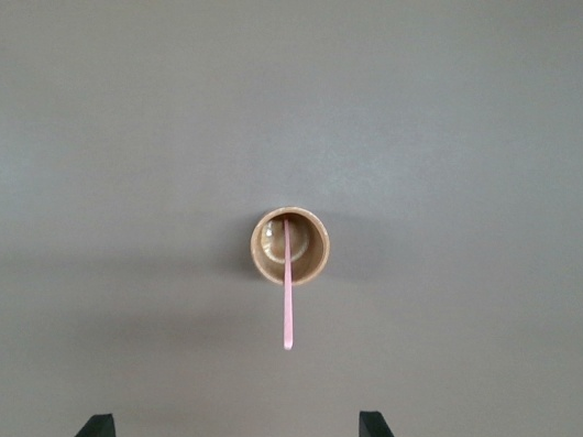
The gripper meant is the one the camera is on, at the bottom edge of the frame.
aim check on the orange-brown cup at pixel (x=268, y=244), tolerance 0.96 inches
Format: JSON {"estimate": false}
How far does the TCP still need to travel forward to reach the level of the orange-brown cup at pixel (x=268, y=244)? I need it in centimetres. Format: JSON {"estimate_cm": 40.6}
